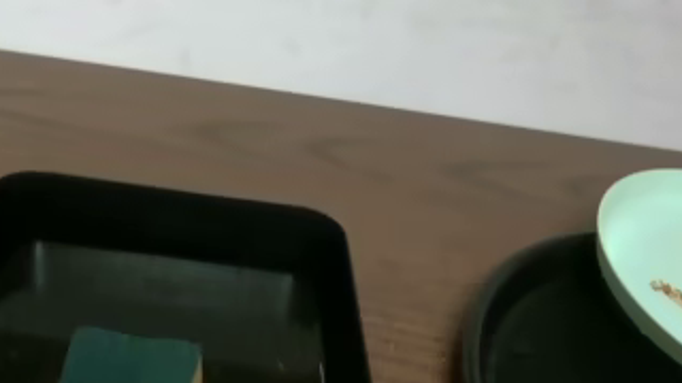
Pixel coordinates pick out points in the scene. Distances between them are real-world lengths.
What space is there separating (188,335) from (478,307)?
0.503 feet

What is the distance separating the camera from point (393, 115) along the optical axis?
2.021ft

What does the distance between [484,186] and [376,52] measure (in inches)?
5.76

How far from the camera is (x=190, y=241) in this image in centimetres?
37.2

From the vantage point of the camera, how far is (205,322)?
341mm

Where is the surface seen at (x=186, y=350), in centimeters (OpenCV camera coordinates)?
(-6.4, 6.5, 27.8)

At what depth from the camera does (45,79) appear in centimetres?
54.0

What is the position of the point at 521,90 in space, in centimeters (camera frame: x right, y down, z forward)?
(14.9, -8.6, 62.0)

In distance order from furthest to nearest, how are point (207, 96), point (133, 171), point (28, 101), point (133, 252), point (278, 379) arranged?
1. point (207, 96)
2. point (28, 101)
3. point (133, 171)
4. point (133, 252)
5. point (278, 379)

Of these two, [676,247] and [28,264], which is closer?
[28,264]

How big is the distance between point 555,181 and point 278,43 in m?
0.246

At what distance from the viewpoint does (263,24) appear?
56.9cm

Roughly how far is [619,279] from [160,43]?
1.271 feet

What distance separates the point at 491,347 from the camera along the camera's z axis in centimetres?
37.2

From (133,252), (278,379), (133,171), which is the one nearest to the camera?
(278,379)

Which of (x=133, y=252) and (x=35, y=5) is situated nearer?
(x=133, y=252)

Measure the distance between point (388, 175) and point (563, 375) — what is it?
199 millimetres

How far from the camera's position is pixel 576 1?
1.903 feet

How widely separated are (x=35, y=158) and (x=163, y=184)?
8.9 cm

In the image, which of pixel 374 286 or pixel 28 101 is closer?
pixel 374 286

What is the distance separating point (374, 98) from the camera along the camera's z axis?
61.4cm

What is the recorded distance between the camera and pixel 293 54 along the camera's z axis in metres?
0.585

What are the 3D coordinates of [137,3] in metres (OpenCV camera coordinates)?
(-0.168, -0.155, 0.550)
